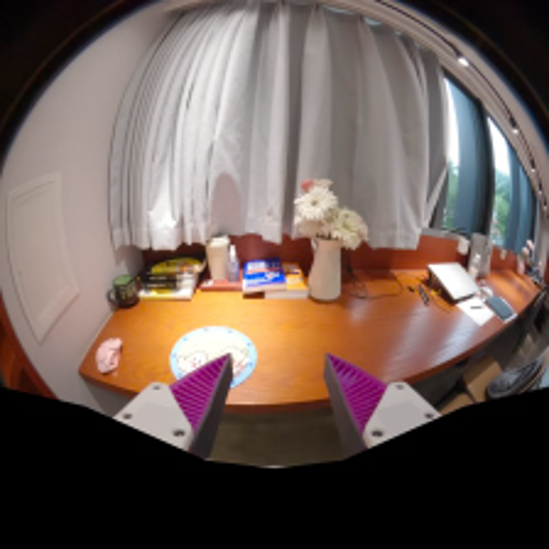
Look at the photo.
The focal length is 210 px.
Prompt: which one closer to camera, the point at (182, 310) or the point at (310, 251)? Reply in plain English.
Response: The point at (182, 310), it seems.

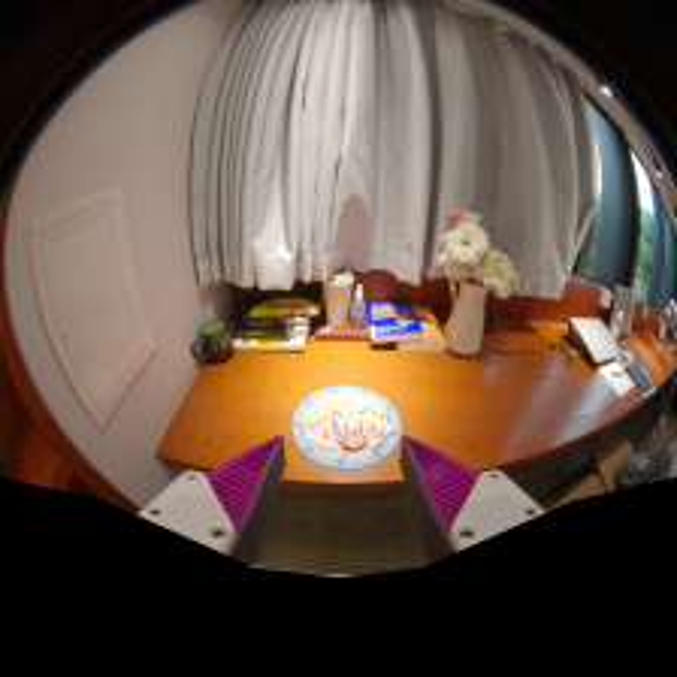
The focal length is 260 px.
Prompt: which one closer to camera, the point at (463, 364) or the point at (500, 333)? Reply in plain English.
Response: The point at (463, 364), it seems.

